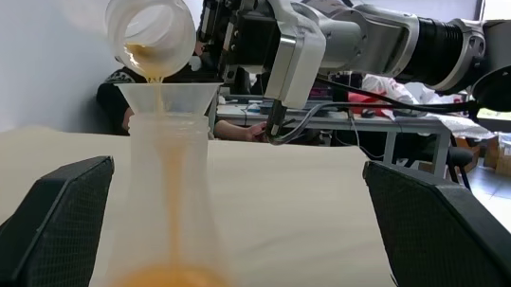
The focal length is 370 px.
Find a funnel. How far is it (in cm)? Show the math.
Position in the image: (181, 98)
Opposite edges: (126, 99), (212, 98)
Size in pixels = sqrt((212 - 126)^2 + (99 - 98)^2) = 86 px
Real size: about 4.7 cm
Distance = focal length * real size / size in pixels = 370 * 4.7 / 86 = 20.2 cm
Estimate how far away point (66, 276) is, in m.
0.070
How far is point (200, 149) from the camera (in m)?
0.210
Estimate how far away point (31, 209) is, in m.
0.067
